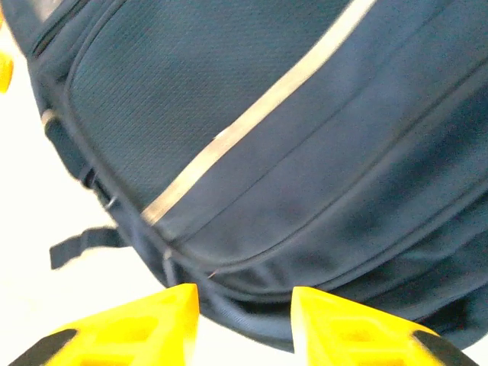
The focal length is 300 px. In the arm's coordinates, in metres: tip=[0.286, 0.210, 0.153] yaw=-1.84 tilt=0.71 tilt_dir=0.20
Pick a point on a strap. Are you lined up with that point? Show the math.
Strap: at (84, 244)
Spot straight below the gripper: (290, 280)
Offset right in the image ~ -0.231 m
Offset up in the image ~ 0.016 m
Image right, in the arm's axes = (cos(yaw), sin(yaw)) = (cos(-1.84), sin(-1.84)) = (-0.266, -0.964)
Image up, in the arm's axes = (-sin(yaw), cos(yaw)) = (0.964, -0.266)
Move = offset right * image right + offset up * image up = -0.231 * (-0.266, -0.964) + 0.016 * (0.964, -0.266) = (0.077, 0.218) m
Target = tip + move = (0.286, 0.210) + (0.077, 0.218) = (0.363, 0.428) m
Length of the move = sqrt(0.077**2 + 0.218**2) = 0.231 m
Lined up (within 0.02 m)? 0.231 >= 0.02, so no
